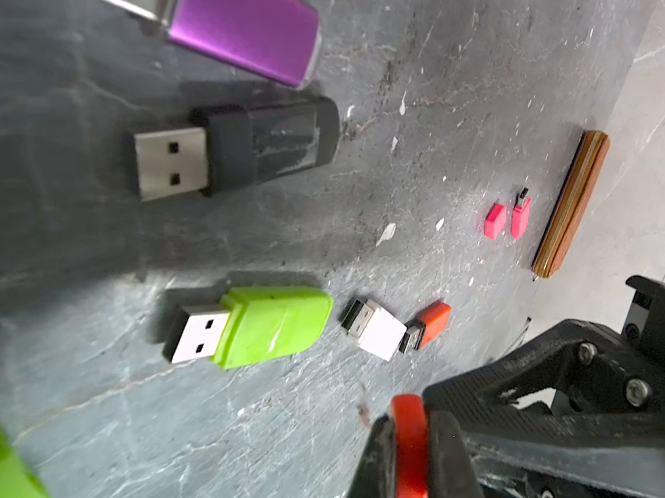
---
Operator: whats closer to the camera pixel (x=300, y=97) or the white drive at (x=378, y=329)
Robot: Pixel (x=300, y=97), by the look of it.
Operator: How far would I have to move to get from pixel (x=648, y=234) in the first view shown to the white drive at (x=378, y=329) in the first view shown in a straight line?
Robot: roughly 27.8 inches
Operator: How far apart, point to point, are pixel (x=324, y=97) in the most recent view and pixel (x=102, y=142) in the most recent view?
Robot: Around 2.0 inches, point to point.
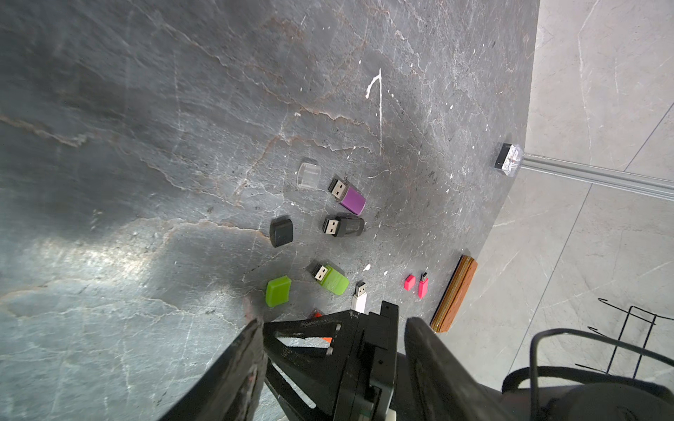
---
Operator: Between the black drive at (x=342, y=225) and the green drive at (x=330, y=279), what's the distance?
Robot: Around 2.0 inches, point to point.
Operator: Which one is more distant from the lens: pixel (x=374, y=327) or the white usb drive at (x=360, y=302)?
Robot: The white usb drive at (x=360, y=302) is further away.
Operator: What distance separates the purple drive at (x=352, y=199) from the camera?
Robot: I'd estimate 8.1 inches.
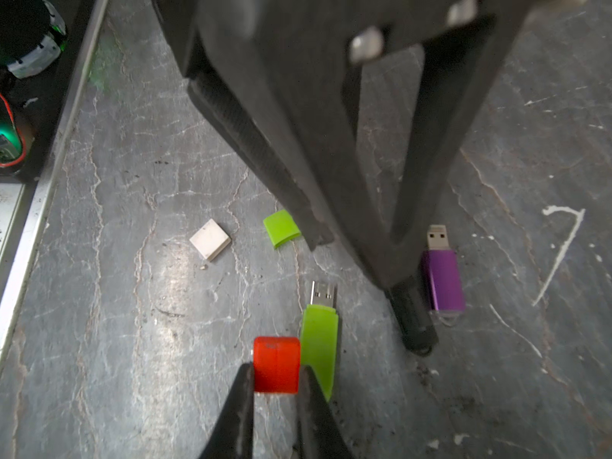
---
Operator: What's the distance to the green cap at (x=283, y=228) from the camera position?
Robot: 5.9 inches from the camera.
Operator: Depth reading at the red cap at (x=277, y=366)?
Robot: About 3.6 inches from the camera.
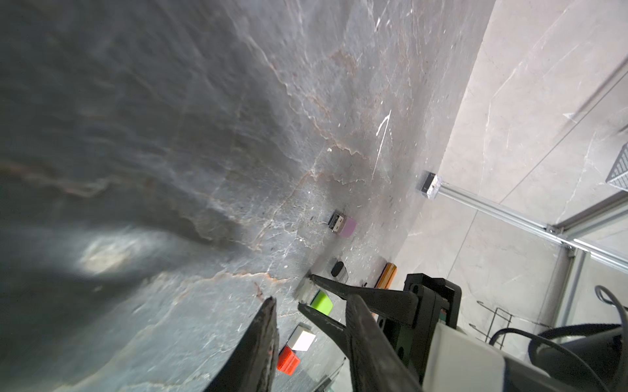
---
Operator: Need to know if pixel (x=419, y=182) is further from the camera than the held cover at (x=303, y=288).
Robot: yes
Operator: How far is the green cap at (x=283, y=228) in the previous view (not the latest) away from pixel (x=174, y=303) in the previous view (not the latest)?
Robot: roughly 2.9 inches
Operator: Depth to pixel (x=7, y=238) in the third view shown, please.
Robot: 5.5 inches.
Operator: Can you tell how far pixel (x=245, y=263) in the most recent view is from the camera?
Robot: The depth is 4.3 inches.
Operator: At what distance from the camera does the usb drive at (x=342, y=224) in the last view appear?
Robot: Depth: 7.2 inches.
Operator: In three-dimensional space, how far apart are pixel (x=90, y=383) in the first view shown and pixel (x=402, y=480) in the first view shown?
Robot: I'd say 2.6 inches.
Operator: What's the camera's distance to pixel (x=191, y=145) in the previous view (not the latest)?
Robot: Approximately 6.6 inches.
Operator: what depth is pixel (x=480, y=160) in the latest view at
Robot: 28.2 inches or so.
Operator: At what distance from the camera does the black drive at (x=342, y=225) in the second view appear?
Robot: About 8.2 inches from the camera.
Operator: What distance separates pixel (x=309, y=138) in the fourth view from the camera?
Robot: I'd estimate 4.3 inches.
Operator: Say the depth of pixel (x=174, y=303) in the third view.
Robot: It's roughly 5.4 inches from the lens.
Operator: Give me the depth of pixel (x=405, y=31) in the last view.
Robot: About 5.8 inches from the camera.
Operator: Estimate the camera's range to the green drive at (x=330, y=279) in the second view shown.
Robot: It's 8.6 inches away.
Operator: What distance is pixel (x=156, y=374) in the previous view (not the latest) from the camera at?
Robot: 5.0 inches or so.
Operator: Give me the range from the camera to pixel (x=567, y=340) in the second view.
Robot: 25.1 inches from the camera.
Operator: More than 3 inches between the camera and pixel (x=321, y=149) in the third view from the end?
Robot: yes
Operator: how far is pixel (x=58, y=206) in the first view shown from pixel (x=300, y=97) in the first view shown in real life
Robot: My estimate is 2.1 inches.
